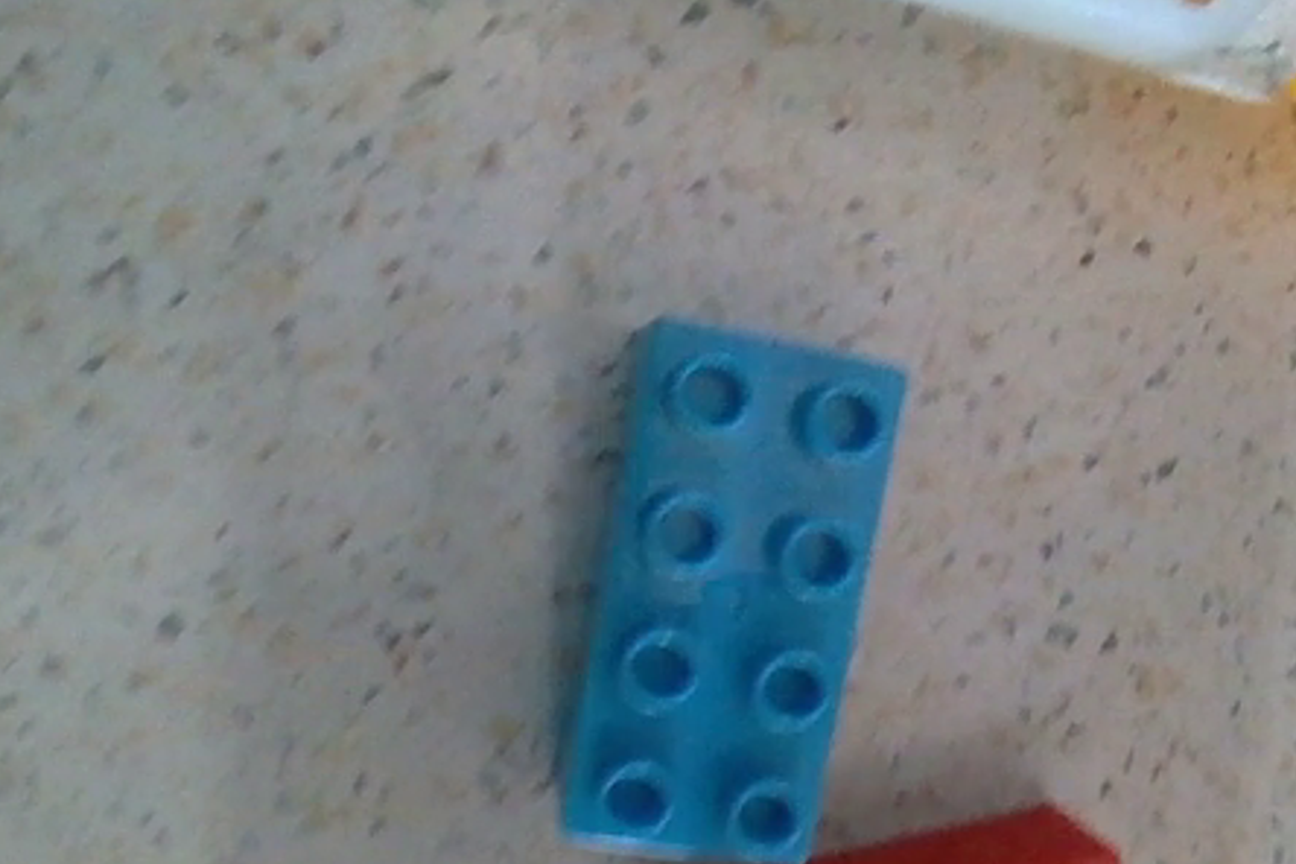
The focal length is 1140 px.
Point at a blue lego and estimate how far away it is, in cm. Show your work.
Pixel: (760, 439)
Edge pixels: (671, 855), (774, 343)
Span in pixels = √((774 − 671)² + (855 − 343)²) = 522 px
True span ≈ 6.3 cm
Depth = focal length × true span / span in pixels = 1140 × 6.3 / 522 = 13.8 cm
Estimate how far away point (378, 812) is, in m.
0.153
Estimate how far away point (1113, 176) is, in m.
0.156
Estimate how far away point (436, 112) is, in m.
0.140
